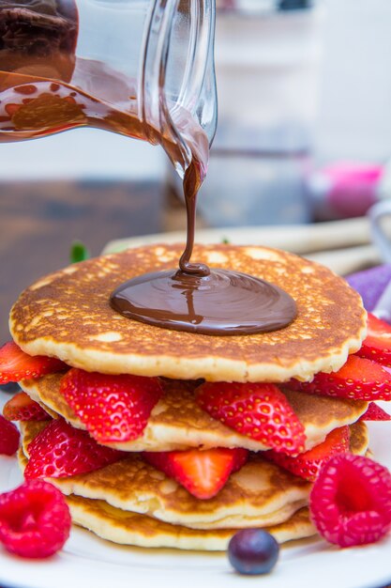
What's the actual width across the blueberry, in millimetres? About 15 mm.
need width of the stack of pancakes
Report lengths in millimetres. About 108 mm.
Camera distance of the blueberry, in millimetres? About 353 mm.
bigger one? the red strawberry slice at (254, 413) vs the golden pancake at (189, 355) The golden pancake.
